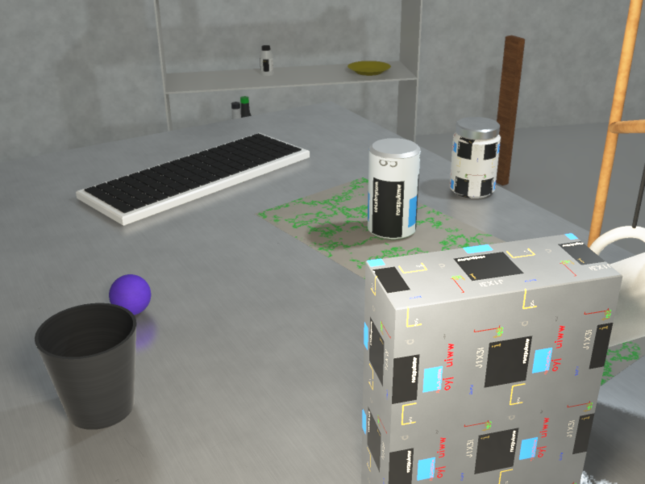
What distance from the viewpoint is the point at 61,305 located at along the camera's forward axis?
865 mm

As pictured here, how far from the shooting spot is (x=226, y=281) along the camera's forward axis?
0.91m

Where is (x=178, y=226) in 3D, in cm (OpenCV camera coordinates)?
(-20.0, -2.2, 104.2)

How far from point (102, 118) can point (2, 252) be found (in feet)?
8.73

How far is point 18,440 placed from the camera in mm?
669

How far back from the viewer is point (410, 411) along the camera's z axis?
0.50 m

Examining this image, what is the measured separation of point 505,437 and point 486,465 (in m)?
0.03

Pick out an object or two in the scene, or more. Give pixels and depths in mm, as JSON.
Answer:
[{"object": "jar", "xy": [475, 157], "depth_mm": 1078}, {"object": "cup", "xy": [94, 377], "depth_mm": 643}]

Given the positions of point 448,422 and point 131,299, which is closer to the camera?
point 448,422

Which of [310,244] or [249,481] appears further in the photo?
[310,244]

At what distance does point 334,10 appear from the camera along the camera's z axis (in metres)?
3.45

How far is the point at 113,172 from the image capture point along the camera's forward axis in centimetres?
121.8

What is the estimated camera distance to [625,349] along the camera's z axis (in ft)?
2.56

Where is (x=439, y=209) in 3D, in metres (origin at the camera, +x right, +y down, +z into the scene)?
(0.169, -0.047, 1.082)

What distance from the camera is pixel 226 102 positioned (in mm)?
3563

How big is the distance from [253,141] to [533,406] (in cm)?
85.6

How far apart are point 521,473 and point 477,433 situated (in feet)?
0.20
